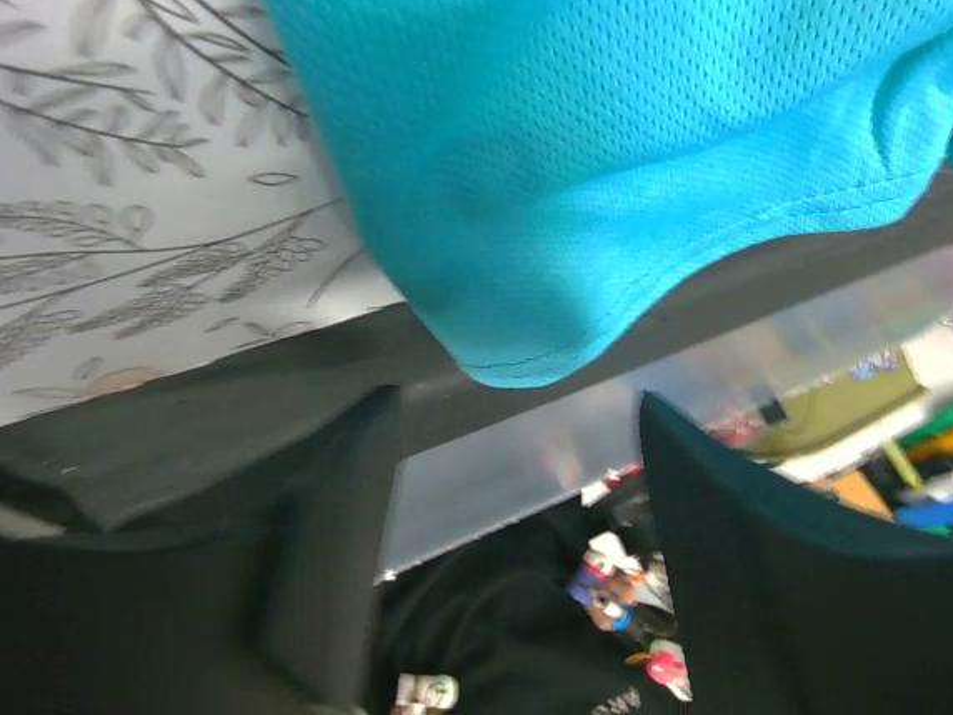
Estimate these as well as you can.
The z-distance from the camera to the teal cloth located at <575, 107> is 8.8cm.
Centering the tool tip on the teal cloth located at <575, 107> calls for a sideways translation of 0.9cm to the right.
